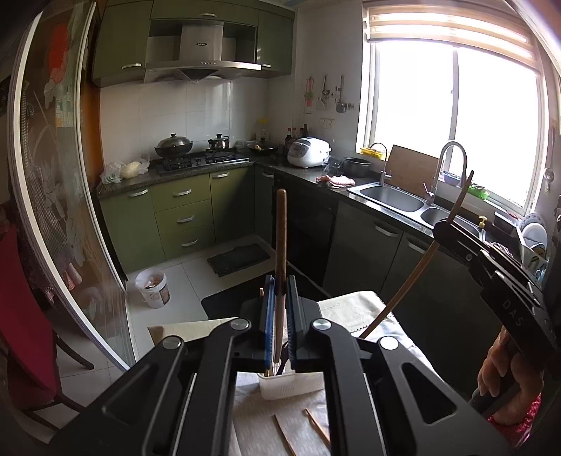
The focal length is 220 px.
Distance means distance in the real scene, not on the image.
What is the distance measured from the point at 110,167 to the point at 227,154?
3.368ft

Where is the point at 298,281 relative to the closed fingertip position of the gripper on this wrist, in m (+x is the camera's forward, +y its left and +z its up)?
(1.483, -0.148, -0.354)

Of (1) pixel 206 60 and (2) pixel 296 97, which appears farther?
(2) pixel 296 97

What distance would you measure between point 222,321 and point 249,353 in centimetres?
48.2

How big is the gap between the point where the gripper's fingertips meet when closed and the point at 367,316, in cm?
49.3

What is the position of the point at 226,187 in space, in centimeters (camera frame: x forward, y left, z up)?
(168.7, 42.4, 34.7)

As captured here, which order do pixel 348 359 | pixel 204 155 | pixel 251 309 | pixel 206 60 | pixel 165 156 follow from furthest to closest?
pixel 204 155 > pixel 165 156 > pixel 206 60 > pixel 251 309 > pixel 348 359

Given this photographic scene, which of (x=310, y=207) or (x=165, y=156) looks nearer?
(x=310, y=207)

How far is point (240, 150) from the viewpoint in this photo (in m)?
2.006

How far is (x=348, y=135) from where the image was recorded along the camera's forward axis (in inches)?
61.41

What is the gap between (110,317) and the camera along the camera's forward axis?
0.815 m

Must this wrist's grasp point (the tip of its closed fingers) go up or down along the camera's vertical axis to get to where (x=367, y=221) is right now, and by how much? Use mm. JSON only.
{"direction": "up", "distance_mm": 80}

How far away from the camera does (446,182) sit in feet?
3.404

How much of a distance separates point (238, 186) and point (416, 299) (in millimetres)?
1512

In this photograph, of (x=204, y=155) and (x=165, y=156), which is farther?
(x=204, y=155)

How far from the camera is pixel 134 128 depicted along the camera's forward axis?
1432 mm

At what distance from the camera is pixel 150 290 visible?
1.213m

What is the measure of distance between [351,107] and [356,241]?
1090 millimetres

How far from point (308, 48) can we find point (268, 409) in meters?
2.389

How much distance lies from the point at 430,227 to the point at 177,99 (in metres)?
2.140

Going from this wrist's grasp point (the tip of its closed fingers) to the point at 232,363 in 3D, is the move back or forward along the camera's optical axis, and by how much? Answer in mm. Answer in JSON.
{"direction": "back", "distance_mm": 64}

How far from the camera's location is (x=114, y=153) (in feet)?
4.624

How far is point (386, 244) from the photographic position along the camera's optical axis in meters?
0.954

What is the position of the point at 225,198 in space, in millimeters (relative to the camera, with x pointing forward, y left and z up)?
(1729, 437, 264)

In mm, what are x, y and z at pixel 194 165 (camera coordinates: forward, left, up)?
(1544, 662, 505)

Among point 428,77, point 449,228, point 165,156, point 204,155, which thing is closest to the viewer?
point 449,228

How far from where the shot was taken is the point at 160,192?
4.524 feet
